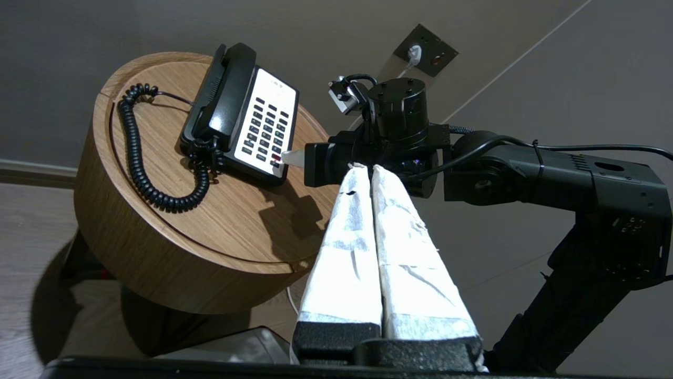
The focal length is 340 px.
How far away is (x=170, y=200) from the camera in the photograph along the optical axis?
0.382m

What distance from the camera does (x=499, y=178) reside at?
0.348 metres

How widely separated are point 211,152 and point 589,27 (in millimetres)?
1039

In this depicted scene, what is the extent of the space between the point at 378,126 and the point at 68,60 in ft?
2.138

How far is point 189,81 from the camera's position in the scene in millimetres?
522

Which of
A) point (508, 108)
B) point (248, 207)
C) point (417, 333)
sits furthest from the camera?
point (508, 108)

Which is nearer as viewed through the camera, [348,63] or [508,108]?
[348,63]

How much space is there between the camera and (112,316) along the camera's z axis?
82.7cm

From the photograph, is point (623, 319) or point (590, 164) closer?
point (590, 164)

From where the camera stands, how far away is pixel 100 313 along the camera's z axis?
81.4 cm

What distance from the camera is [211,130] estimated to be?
425mm

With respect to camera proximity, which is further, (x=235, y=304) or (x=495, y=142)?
(x=235, y=304)

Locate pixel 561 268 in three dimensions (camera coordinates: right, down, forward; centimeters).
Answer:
(27.1, 9.3, 41.7)

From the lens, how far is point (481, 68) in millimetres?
1040

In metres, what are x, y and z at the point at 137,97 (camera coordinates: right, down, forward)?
(-0.266, -0.124, 0.435)

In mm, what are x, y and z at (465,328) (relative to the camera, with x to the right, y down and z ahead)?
(26, 28, 71)

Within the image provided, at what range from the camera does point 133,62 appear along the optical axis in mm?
474

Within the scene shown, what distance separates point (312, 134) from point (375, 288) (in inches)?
23.80

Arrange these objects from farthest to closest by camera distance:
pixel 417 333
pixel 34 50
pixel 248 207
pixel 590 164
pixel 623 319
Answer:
pixel 623 319, pixel 34 50, pixel 248 207, pixel 590 164, pixel 417 333

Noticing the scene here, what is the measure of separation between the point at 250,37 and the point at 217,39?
0.066 meters

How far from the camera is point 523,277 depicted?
0.894m

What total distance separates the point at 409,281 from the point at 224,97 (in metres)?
0.445

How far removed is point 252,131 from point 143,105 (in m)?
0.145
